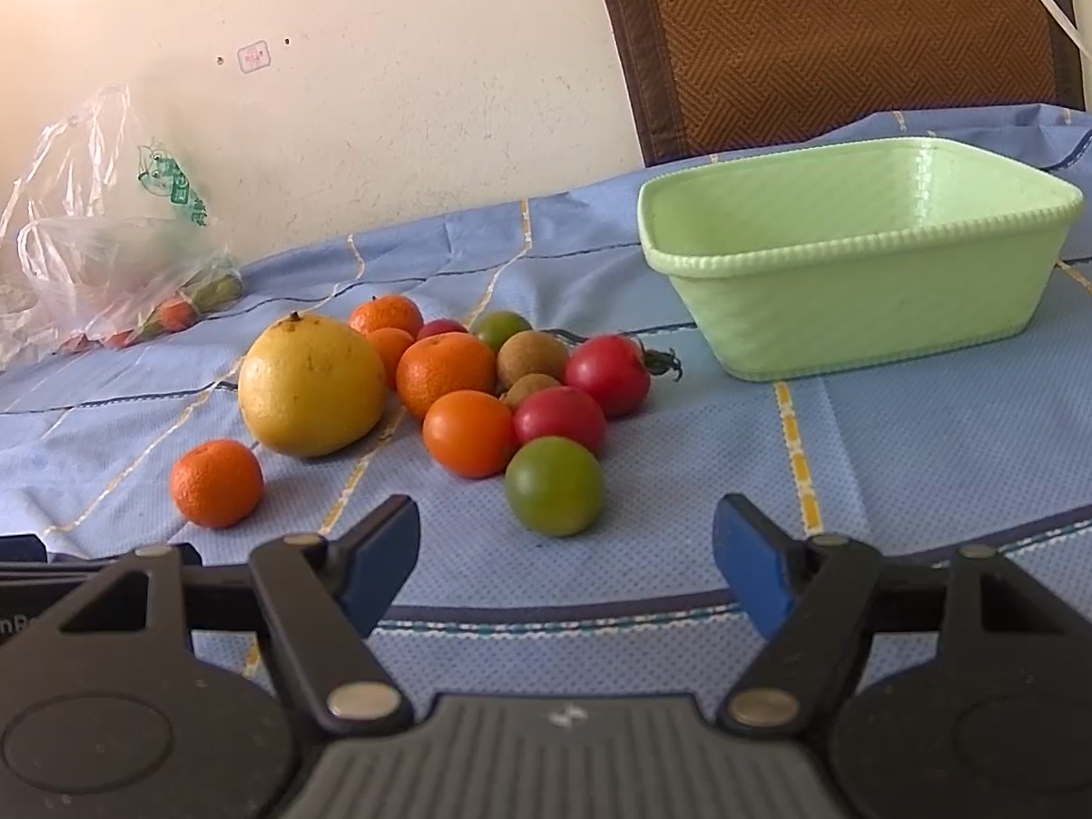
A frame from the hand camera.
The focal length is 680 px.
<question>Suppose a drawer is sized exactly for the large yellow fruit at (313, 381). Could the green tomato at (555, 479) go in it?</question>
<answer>yes</answer>
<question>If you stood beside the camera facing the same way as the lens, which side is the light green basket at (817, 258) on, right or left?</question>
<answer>right</answer>
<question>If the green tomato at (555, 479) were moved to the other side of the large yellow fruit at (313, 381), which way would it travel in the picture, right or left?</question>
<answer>left</answer>
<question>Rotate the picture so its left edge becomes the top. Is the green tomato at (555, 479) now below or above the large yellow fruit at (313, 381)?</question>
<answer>below</answer>
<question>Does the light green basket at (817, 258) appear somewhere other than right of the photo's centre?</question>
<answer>no</answer>
